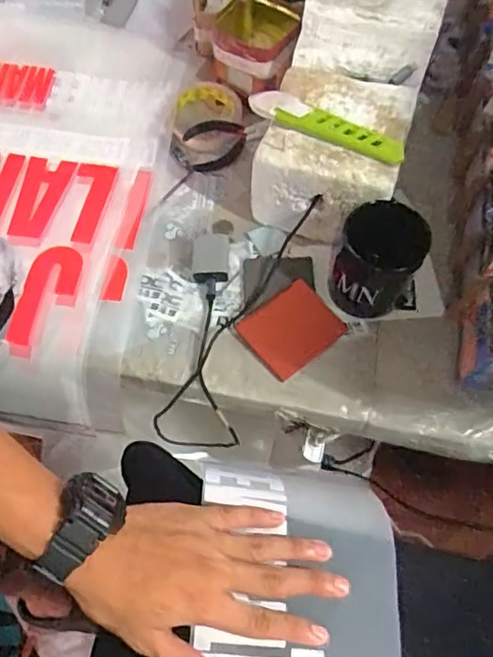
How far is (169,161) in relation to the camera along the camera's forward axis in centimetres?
70.6

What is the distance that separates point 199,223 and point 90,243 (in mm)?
128

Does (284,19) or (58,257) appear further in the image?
(284,19)

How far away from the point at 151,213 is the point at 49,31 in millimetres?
348

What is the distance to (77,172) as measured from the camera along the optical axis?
0.701 metres

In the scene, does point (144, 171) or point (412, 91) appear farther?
point (144, 171)

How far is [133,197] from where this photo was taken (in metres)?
0.683

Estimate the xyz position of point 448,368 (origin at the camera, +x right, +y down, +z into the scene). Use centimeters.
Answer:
(20.4, 4.1, 60.1)

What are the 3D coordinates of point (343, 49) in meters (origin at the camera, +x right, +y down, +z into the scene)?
(0.104, -0.304, 0.644)

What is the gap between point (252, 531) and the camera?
397mm

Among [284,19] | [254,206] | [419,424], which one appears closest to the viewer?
[419,424]

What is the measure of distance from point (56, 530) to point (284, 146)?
42.5 cm

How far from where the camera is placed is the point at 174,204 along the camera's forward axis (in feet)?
2.273

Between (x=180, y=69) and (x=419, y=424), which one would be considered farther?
(x=180, y=69)

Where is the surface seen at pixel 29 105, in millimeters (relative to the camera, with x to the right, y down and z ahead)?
(-292, -298, 755)

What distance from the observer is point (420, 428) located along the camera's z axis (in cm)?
57.7

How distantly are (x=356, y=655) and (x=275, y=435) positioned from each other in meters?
0.414

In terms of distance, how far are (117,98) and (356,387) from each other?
49.0 centimetres

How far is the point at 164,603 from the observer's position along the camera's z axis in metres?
0.345

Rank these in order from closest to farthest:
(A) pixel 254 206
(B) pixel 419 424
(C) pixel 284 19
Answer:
1. (B) pixel 419 424
2. (A) pixel 254 206
3. (C) pixel 284 19

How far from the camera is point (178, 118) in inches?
28.69

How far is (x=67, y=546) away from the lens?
1.097ft

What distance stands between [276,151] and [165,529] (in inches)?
15.04
